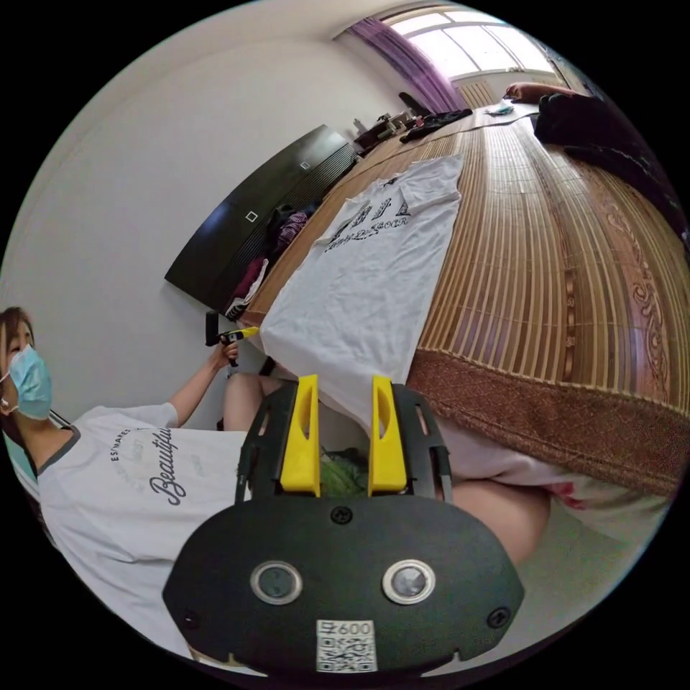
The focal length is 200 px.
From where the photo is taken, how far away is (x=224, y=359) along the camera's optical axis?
2.416ft

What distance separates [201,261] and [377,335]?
192.3 cm

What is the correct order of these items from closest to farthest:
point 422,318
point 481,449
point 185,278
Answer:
point 481,449 → point 422,318 → point 185,278

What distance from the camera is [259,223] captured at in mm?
1661

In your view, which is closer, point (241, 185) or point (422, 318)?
point (422, 318)

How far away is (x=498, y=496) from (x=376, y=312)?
0.378 meters

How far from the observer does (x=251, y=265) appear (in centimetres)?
138.1

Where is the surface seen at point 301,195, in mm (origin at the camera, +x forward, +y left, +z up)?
(1783, 425, 1702)

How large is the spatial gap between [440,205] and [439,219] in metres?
0.073

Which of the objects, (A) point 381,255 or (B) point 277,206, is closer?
(A) point 381,255

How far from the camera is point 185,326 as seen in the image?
1595 millimetres

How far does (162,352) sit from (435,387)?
221.9cm

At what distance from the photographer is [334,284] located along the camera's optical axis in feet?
1.916

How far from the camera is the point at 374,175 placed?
0.926 metres

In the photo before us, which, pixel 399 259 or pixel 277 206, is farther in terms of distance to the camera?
pixel 277 206

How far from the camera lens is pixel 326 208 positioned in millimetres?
1194

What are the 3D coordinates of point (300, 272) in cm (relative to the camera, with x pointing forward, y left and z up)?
(85.4, 18.2, 36.4)

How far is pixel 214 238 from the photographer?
149.7cm

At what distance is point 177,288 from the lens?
58.34 inches

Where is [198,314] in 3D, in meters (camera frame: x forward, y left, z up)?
(1.645, 1.368, 0.377)

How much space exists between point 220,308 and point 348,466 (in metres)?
1.702

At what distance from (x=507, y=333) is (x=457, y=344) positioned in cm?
7.1

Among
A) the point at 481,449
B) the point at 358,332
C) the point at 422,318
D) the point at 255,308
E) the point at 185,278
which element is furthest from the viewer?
the point at 185,278
